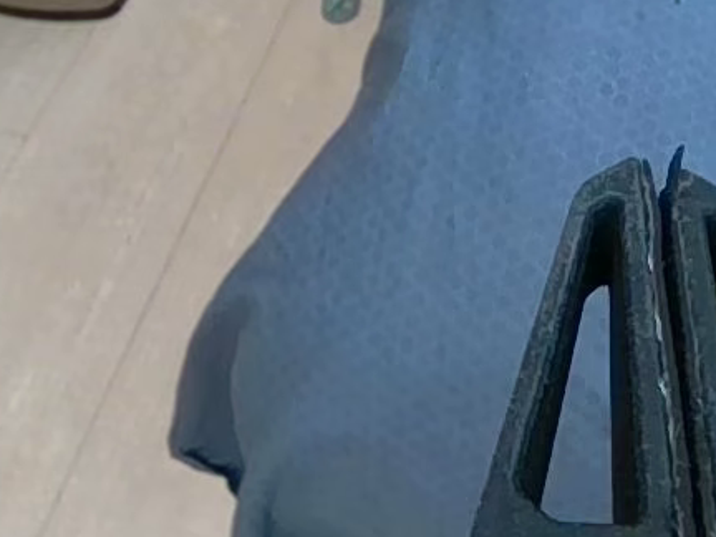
what is distance between point (338, 72) and point (186, 249)
[mm] Answer in JSON.
=> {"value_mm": 274}
Is point (619, 126) nearer to the point the photo was taken from than point (68, 425)? Answer in JSON.
=> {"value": true}
For this image, is point (426, 282) less than 300 millimetres away from the camera? Answer in JSON.
=> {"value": false}
Work out how far point (426, 282) is from point (68, 425). [mm] Answer in JSON.
=> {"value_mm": 699}
If I'm looking through this camera, how far away is point (154, 259), in mm? Answer in JSON.
=> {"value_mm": 1109}
Between point (72, 507) and point (619, 126), what's the distance, in mm? Answer in JSON.
=> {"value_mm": 711}
Between point (72, 507) and point (338, 72), how much farther out is the latter, in mm? Answer in JSON.
=> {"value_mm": 262}
